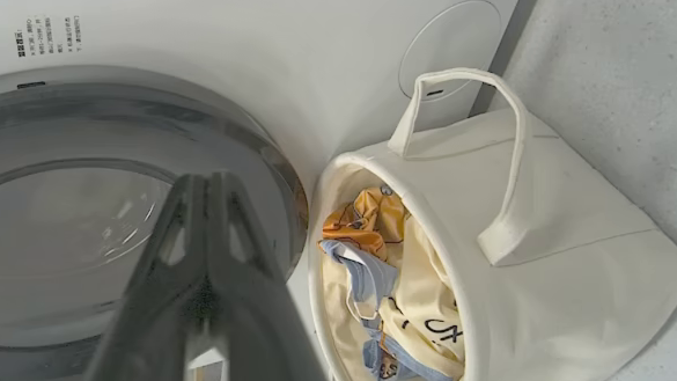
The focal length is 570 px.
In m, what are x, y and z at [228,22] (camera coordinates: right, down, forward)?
(-0.084, -0.130, 0.430)

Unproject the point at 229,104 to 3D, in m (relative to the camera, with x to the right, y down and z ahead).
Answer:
(-0.088, -0.068, 0.458)

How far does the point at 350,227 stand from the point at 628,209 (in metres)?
0.232

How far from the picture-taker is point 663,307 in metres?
0.509

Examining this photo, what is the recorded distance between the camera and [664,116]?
51.8cm

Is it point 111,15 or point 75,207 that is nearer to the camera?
point 111,15

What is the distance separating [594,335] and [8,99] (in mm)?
461

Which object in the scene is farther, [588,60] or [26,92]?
[588,60]

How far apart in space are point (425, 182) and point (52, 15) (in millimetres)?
321

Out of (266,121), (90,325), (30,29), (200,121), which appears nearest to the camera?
(30,29)

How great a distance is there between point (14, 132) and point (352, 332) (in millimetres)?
464

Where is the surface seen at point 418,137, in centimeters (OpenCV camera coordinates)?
(6.8, -4.8, 53.7)

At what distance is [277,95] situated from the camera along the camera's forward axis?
50.7cm

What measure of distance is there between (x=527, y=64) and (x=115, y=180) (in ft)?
1.422

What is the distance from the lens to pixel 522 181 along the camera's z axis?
442 mm

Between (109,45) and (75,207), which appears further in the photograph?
(75,207)

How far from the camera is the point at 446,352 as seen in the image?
0.563 meters

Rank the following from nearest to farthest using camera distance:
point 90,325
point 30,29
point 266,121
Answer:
point 30,29 < point 266,121 < point 90,325

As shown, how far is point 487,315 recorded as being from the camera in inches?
17.73

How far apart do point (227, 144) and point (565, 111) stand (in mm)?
339

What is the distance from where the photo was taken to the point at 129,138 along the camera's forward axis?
16.94 inches

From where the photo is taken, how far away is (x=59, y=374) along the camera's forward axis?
0.668 m

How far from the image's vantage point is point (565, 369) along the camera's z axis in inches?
19.98
